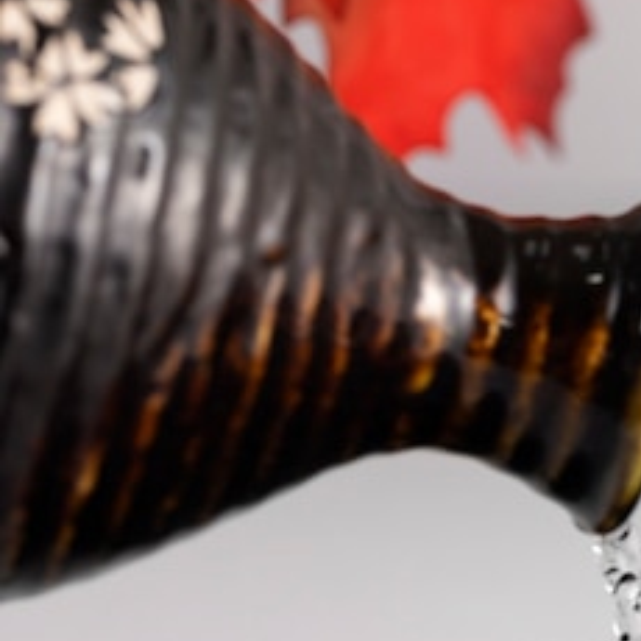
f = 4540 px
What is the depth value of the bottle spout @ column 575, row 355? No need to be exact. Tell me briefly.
The bottle spout @ column 575, row 355 lies at roughly 53 centimetres from the camera.
